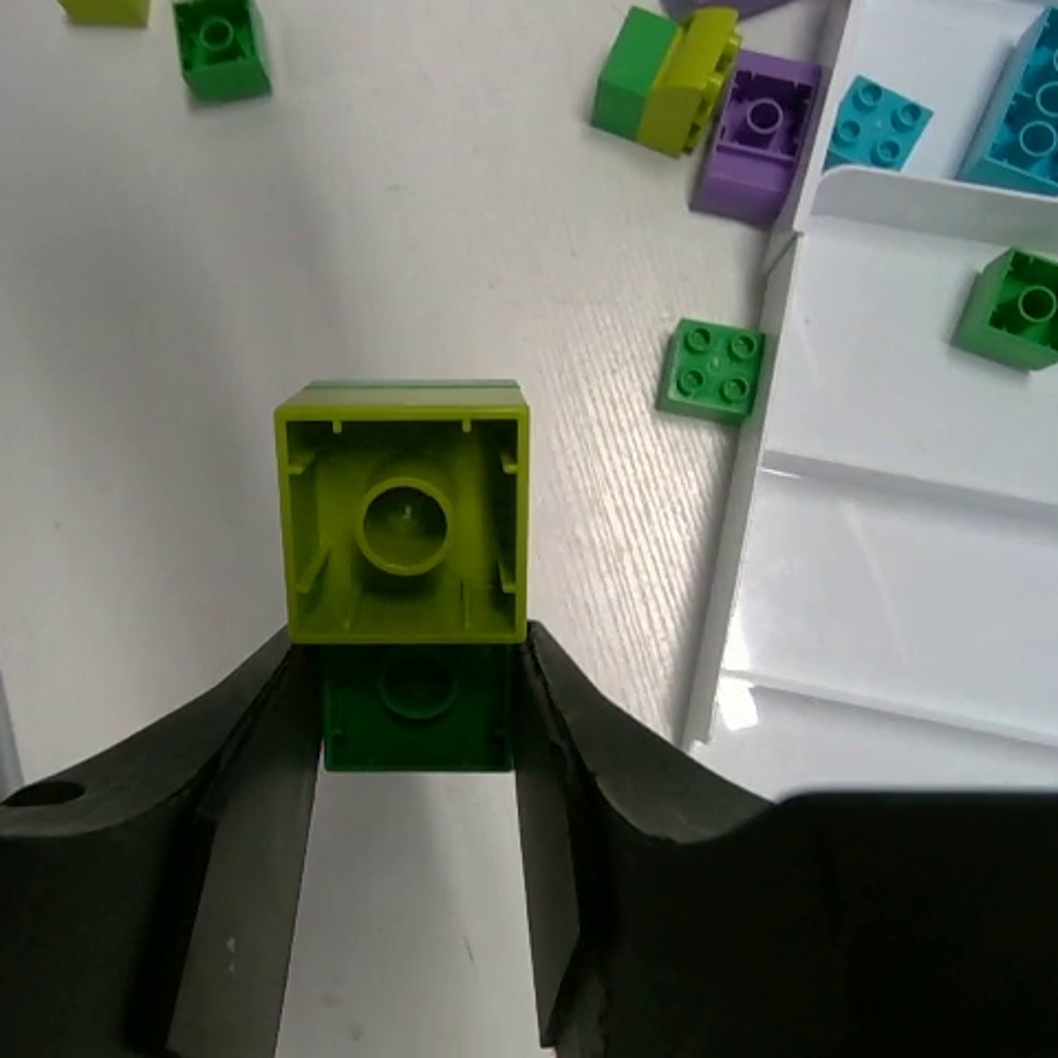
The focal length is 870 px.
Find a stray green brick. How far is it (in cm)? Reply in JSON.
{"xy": [713, 362], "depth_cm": 31.7}
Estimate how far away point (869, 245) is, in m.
0.330
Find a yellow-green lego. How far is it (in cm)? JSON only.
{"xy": [699, 65], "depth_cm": 29.8}
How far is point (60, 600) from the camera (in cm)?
34.6
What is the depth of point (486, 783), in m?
0.329
